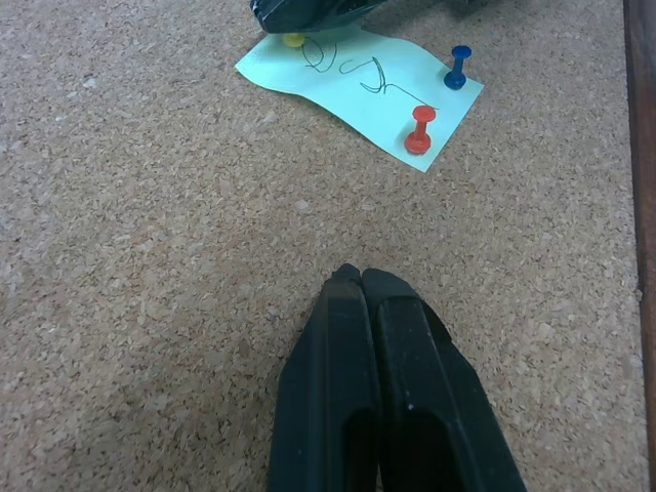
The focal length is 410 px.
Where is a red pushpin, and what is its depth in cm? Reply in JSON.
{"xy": [419, 129], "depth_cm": 12.4}
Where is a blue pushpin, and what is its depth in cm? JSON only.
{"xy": [458, 64], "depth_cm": 13.9}
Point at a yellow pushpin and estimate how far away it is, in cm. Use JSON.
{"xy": [294, 39], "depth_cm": 14.8}
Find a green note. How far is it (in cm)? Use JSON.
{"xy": [361, 84], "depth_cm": 14.3}
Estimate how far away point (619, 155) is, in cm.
13.6
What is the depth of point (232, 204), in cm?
11.5
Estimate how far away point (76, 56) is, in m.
0.139
